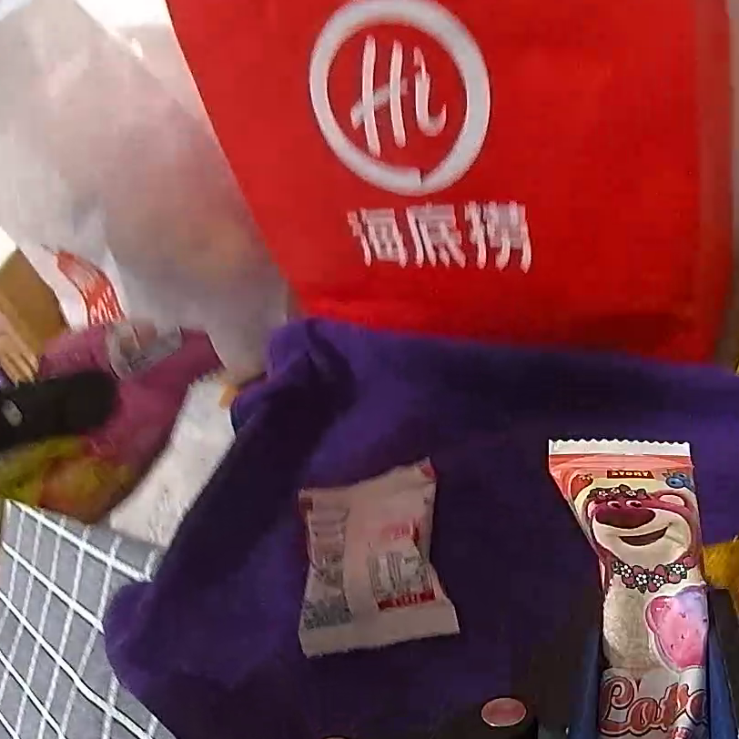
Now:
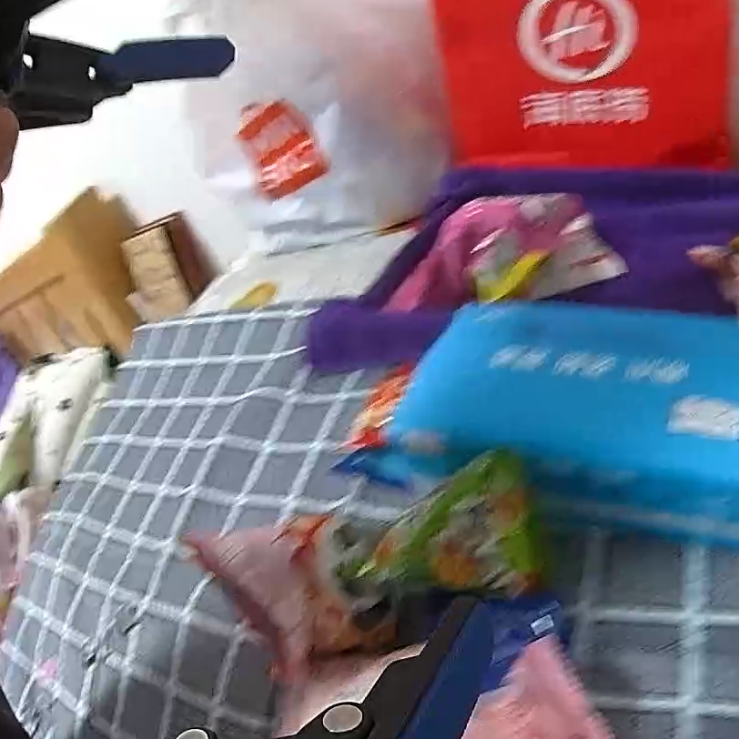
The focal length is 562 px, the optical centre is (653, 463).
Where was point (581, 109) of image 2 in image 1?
[430, 241]
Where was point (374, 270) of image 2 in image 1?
[197, 487]
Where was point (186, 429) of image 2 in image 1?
[40, 687]
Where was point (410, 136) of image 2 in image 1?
[229, 270]
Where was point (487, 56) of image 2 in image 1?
[278, 147]
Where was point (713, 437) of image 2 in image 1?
out of view
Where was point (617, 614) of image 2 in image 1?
out of view
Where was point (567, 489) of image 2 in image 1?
out of view
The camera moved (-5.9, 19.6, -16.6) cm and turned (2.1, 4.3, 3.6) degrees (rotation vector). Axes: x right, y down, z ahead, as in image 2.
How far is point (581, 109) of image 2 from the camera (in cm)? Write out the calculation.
Same point in image 1: (430, 241)
Lens distortion: too large to triangulate
Estimated depth ≈ 37.2 cm
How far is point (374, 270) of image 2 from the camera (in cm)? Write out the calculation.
Same point in image 1: (197, 487)
Lens distortion: too large to triangulate
Estimated depth ≈ 39.3 cm
